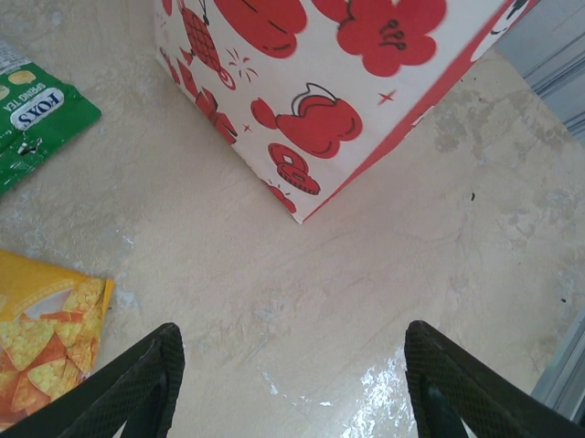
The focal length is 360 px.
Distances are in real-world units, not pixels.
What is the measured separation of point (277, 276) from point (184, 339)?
0.089 metres

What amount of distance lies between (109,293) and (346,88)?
210 millimetres

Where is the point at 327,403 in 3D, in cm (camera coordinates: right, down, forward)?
(3.1, 14.9, 28.2)

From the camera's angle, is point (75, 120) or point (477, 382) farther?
point (75, 120)

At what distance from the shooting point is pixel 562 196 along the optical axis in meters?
0.445

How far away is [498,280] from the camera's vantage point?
0.373 meters

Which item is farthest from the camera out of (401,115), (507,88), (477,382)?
(507,88)

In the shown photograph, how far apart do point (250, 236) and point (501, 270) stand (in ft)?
0.894

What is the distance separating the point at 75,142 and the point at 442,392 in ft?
1.020

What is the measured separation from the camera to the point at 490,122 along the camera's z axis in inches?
17.60

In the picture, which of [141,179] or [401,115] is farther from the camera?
[141,179]

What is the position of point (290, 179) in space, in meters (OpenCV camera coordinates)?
(0.001, -0.029, 0.274)

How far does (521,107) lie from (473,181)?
165 millimetres

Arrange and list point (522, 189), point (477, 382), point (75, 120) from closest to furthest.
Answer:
1. point (477, 382)
2. point (75, 120)
3. point (522, 189)

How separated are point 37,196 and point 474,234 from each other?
1.341ft

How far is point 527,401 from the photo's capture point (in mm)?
57

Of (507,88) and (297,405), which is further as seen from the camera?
(507,88)

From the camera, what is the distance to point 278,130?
0.238m

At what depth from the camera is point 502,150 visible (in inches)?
17.25

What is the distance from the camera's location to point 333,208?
34.0cm

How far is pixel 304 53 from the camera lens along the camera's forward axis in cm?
17.4

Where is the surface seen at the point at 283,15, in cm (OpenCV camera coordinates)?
(-0.2, -9.5, 16.7)

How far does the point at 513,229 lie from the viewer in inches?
15.79
